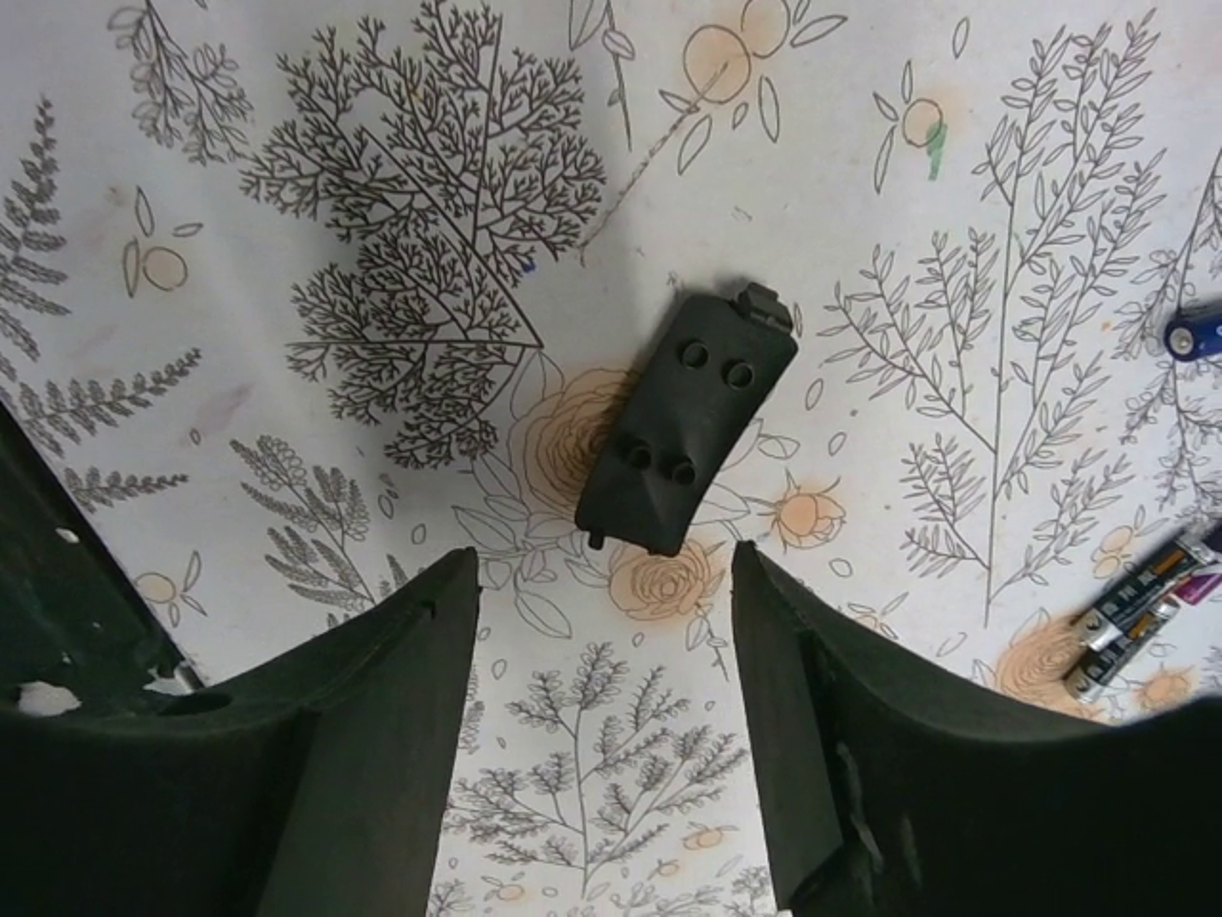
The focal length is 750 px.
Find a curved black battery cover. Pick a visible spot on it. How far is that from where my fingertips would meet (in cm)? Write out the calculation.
Where the fingertips would meet: at (604, 563), depth: about 14.9 cm
Curved black battery cover: at (722, 354), depth: about 15.4 cm
Forward = object depth - fingertip depth = 15.4 - 14.9 = 0.5 cm
Right of the fingertips: about 2.4 cm
Down from the fingertips: about -4.2 cm
Total distance = sqrt(forward^2 + right^2 + down^2) = sqrt(0.5^2 + 2.4^2 + (-4.2)^2) = 4.9 cm
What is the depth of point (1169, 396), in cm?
18.6
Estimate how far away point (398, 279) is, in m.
0.138
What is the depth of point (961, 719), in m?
0.066
